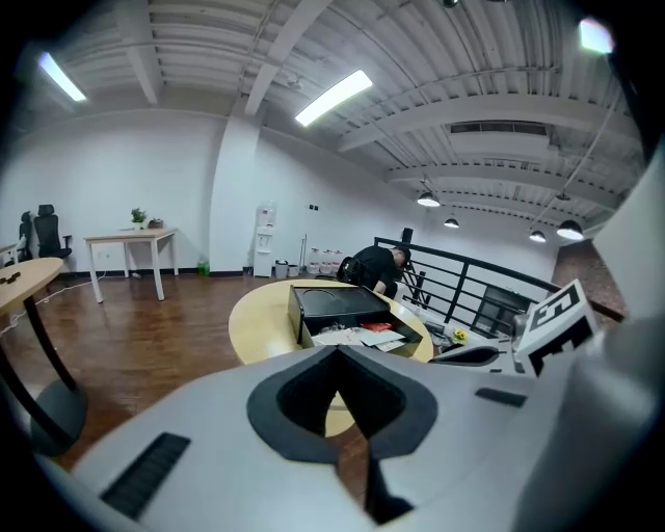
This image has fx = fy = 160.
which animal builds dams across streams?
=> a beaver
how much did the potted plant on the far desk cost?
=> i can't tell what the plant cost from a photo.
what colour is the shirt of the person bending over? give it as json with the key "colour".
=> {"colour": "black"}
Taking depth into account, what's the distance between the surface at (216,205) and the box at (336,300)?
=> approximately 2.86 m
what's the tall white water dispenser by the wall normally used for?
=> getting drinking water
